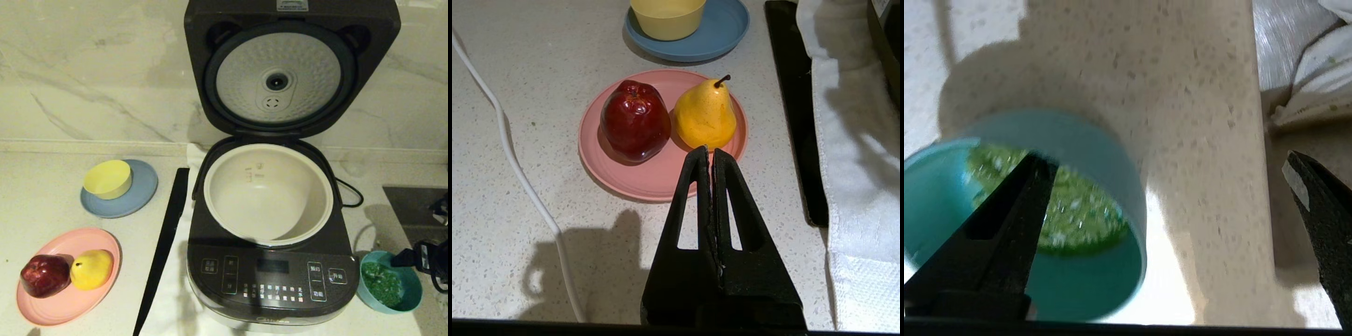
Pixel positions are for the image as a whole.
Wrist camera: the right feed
Q: Quick one: the spot at pixel (1281, 131) nearer the lens than the spot at pixel (1044, 314)?
A) Yes
B) No
A: B
Q: Find the depth of the spot at pixel (978, 47).
A) 147 millimeters
B) 279 millimeters
A: A
Q: Camera-to-bowl at (1089, 154) range?
A) 69 millimeters
B) 207 millimeters
C) 120 millimeters
A: C
Q: The bowl at (1089, 154) from the spot at pixel (1130, 293), distance?
A) 10 millimeters
B) 37 millimeters
C) 74 millimeters
D) 19 millimeters
A: C
Q: Say the depth of the spot at pixel (1111, 225).
A) 313 millimeters
B) 102 millimeters
C) 58 millimeters
D) 178 millimeters
A: D
Q: Let me know the depth of the spot at pixel (940, 43).
A) 148 millimeters
B) 376 millimeters
C) 599 millimeters
D) 236 millimeters
A: A
